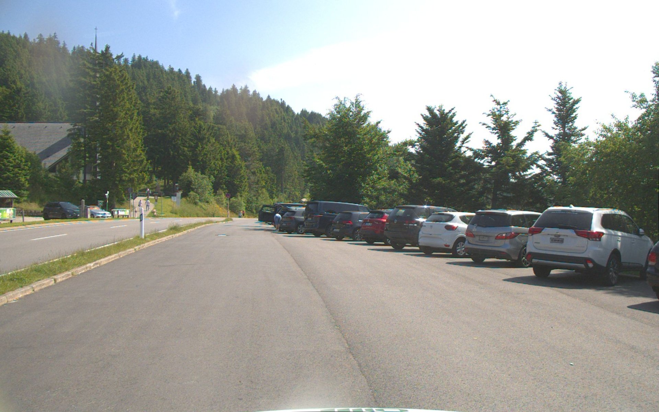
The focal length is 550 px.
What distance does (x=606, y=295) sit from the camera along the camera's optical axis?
10.5m

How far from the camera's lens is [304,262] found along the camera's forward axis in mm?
14665

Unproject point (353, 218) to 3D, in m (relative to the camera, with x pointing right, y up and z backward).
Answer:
(0.92, -0.75, -26.87)

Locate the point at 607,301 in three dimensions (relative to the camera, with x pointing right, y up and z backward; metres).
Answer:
(4.71, -1.63, -9.58)

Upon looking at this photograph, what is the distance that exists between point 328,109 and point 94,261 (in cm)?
2868

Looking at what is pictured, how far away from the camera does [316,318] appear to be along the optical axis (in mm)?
7392

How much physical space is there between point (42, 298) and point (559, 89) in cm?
2941

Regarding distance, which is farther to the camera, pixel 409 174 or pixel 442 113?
pixel 409 174

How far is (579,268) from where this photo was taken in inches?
501

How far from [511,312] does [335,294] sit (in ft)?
9.46

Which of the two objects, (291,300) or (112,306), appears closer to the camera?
(112,306)

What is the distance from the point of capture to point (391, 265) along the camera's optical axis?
47.4 ft

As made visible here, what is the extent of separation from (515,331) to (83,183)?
8253 centimetres

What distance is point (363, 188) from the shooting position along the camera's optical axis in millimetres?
38955

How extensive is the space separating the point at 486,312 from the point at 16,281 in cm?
756

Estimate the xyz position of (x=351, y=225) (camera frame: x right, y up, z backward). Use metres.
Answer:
(0.80, -1.05, -26.84)

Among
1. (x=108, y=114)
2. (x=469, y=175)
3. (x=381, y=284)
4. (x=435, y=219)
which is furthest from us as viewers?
(x=108, y=114)

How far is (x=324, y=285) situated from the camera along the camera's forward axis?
34.7 feet

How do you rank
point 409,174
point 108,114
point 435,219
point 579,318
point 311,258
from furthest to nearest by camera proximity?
point 108,114 > point 409,174 > point 435,219 > point 311,258 > point 579,318

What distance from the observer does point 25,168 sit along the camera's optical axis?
66.9m

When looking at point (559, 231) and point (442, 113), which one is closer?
point (559, 231)

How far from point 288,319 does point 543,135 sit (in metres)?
27.5

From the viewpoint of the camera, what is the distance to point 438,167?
110ft
